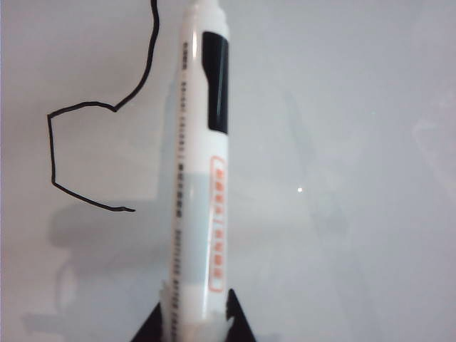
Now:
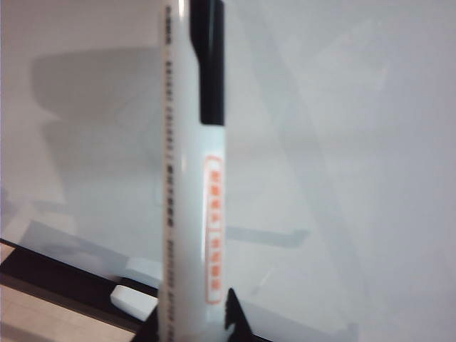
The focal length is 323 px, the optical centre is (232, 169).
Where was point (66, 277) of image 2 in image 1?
out of view
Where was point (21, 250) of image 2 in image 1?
out of view
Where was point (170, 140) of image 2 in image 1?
moved
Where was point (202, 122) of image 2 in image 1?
moved
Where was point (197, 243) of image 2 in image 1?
moved
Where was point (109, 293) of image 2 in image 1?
out of view
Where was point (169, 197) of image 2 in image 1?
moved
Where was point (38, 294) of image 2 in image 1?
out of view
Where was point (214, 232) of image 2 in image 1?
moved
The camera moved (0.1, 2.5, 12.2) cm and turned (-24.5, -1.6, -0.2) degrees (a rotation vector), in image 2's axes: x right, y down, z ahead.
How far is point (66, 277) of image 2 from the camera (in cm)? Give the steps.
Match in image 1: out of view, so can't triangulate
Depth ≈ 42.2 cm
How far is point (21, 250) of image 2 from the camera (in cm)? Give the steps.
Match in image 1: out of view, so can't triangulate
Depth ≈ 42.1 cm
